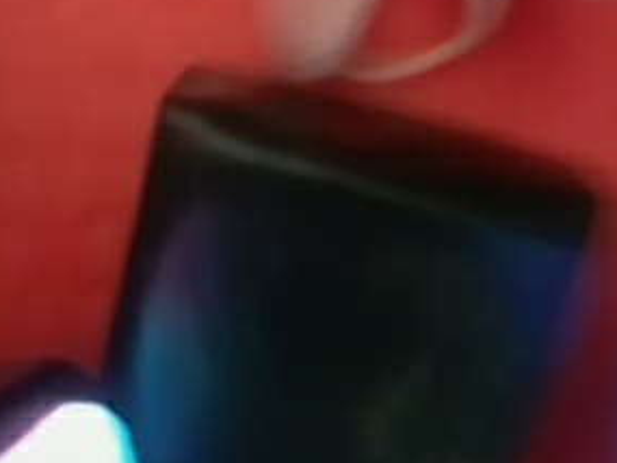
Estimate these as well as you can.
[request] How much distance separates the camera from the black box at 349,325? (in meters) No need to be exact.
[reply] 0.07
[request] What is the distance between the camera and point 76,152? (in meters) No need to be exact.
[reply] 0.09
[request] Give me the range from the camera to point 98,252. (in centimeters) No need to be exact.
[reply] 9
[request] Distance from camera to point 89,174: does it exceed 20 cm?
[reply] nope
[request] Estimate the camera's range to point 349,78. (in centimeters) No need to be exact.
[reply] 8
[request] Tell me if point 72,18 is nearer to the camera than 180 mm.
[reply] yep
